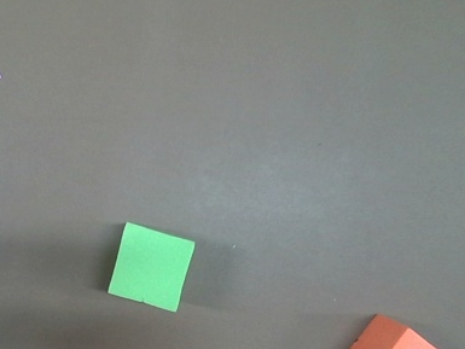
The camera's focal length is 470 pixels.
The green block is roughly 2.2 inches across.
